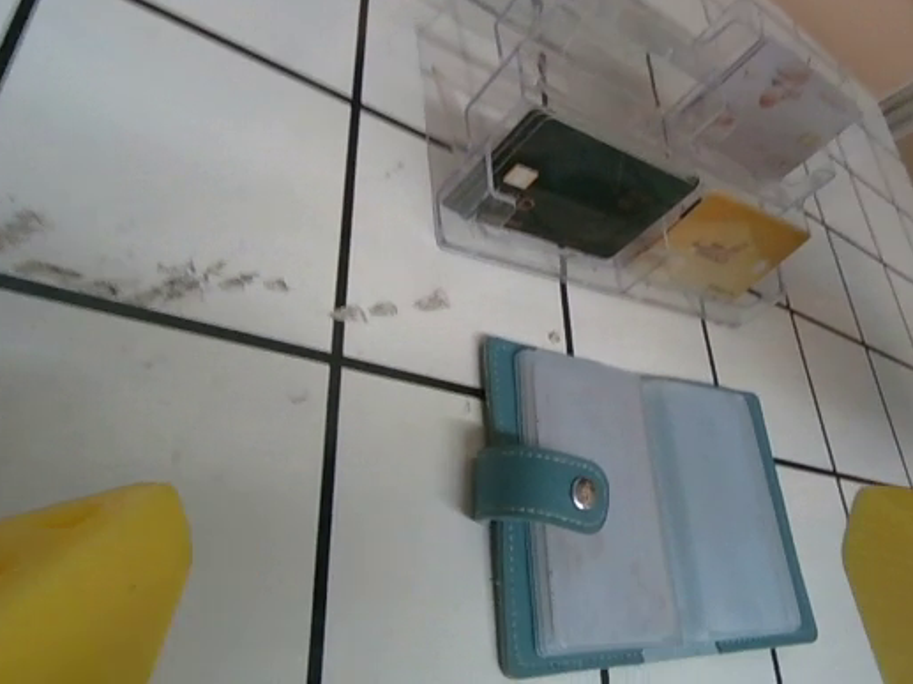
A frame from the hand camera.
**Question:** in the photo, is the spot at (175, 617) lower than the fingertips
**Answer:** Yes.

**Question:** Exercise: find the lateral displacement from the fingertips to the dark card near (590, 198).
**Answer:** Right by 3.0 centimeters.

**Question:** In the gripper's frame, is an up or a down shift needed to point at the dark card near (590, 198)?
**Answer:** Down.

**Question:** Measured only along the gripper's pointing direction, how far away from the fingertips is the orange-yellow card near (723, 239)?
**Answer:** About 22.5 centimeters.

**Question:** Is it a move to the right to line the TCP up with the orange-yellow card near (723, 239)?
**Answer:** Yes.

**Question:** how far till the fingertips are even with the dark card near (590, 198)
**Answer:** About 18.7 centimeters.

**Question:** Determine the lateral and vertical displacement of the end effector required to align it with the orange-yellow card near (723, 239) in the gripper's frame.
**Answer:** Right by 9.7 centimeters / down by 6.1 centimeters.

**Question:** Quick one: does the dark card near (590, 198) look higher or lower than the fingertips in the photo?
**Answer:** Higher.

